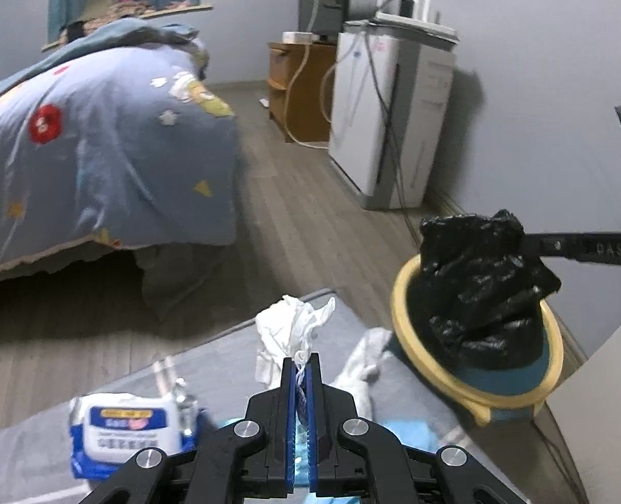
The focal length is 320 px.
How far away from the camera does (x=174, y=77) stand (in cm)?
45.8

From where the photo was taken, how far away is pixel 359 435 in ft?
0.228

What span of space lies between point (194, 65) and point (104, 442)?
94.3cm

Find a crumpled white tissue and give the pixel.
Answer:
[290, 325]

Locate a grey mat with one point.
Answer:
(220, 345)

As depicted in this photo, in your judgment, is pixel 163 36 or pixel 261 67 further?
pixel 261 67

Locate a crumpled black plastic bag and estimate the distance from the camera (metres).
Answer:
(482,289), 0.237 metres

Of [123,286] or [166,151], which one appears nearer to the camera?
[166,151]

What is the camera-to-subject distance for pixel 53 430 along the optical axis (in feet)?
0.703

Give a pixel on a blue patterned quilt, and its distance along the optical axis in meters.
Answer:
(62, 156), 0.407 meters

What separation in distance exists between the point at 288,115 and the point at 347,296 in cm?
102.0

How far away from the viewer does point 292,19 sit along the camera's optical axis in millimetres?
2372

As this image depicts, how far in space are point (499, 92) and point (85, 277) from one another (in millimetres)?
1251

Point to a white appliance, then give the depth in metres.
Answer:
(392, 115), 0.826 metres

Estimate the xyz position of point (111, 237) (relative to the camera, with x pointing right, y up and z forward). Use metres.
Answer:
(-0.344, 0.034, 0.471)

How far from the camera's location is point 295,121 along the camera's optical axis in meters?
1.414

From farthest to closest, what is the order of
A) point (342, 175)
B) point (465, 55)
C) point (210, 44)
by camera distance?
point (210, 44)
point (342, 175)
point (465, 55)

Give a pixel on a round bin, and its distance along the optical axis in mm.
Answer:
[482, 391], 268 mm

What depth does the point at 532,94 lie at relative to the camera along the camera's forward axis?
583 millimetres

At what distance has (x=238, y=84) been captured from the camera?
2.700 meters

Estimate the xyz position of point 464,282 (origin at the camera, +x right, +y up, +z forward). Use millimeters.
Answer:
(135, -24, 253)

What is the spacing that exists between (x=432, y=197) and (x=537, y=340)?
922 millimetres

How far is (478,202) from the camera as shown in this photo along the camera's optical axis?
87.1 centimetres
